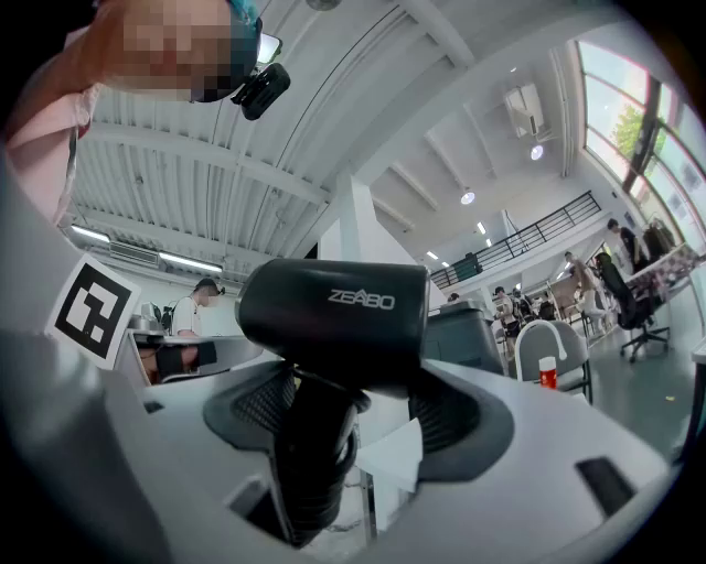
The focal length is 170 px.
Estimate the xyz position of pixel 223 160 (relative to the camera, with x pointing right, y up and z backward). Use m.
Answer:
(-1.212, 1.111, -1.126)

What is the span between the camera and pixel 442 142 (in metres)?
3.323

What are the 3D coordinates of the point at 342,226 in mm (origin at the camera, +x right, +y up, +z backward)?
(-80, 415, -1288)

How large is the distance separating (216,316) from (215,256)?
4.798 ft

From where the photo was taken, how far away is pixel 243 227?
216.1 centimetres

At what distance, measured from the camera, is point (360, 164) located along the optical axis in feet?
4.430

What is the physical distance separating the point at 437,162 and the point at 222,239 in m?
5.538

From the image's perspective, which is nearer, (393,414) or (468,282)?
(393,414)

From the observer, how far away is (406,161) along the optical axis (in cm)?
392.4

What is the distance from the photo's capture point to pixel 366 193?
1442mm

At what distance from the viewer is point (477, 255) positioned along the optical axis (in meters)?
4.944

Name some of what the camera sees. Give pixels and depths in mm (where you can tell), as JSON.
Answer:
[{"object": "handle", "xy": [314, 446]}, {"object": "barrel", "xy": [332, 321], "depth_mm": 87}]

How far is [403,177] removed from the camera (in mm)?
4281

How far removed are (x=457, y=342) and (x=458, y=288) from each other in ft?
17.351

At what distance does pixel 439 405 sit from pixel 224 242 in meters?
2.868

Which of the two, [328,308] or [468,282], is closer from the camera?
[328,308]

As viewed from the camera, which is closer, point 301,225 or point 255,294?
point 255,294

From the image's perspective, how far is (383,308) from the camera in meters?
0.083
